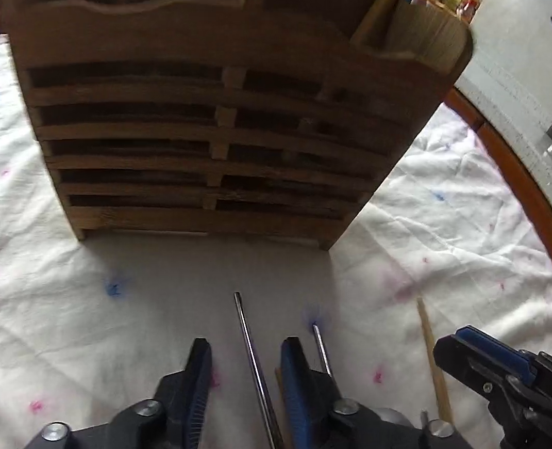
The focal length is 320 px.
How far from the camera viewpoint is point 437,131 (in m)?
0.33

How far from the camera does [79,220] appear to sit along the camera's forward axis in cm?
13.2

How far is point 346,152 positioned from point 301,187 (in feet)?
0.08

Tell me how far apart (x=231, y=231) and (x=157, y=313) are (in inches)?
2.10

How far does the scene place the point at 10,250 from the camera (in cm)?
12.8

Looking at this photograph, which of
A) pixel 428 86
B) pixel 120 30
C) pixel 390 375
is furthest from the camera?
pixel 390 375

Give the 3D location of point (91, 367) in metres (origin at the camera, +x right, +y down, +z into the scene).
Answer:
(-0.080, 0.061, 0.111)

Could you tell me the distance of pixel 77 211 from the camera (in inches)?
5.01

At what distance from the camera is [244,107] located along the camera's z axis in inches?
3.80

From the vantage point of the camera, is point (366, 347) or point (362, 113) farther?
point (366, 347)

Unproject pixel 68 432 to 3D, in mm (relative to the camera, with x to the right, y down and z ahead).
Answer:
(-54, 53, 56)

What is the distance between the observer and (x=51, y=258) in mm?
133

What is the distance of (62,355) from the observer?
0.359ft

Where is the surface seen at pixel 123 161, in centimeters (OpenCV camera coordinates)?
(-5.6, -2.5, 10.8)

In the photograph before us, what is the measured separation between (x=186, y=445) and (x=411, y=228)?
0.20m

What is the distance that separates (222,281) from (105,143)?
8.7cm

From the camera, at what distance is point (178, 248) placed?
15.8 cm

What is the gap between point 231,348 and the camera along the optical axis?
13.6 centimetres

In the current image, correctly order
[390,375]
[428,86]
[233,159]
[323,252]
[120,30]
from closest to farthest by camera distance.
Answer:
[120,30] → [428,86] → [233,159] → [390,375] → [323,252]

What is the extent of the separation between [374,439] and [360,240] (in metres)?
0.14

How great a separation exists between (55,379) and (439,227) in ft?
0.88

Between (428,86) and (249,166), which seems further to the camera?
(249,166)
